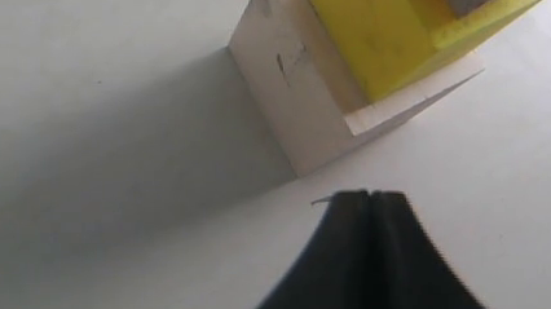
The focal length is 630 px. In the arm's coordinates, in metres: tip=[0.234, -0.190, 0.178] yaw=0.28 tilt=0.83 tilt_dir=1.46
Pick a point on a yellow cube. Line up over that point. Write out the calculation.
Yellow cube: pixel (392, 26)
Where the gripper would land: (202, 294)
Offset right in the picture ≈ 0.039 m
Offset up in the picture ≈ 0.086 m
Picture right, in the arm's axes = (cos(yaw), sin(yaw)) = (cos(0.28), sin(0.28)) = (0.961, 0.276)
Picture up, in the arm's axes = (-sin(yaw), cos(yaw)) = (-0.276, 0.961)
Move = offset right * picture right + offset up * picture up = 0.039 * (0.961, 0.276) + 0.086 * (-0.276, 0.961) = (0.014, 0.093) m
New position = tip + move = (0.234, -0.190) + (0.014, 0.093) = (0.248, -0.097) m
Distance to move = sqrt(0.014^2 + 0.093^2) = 0.094 m
Lined up already (within 0.02 m)? 0.094 >= 0.02, so no
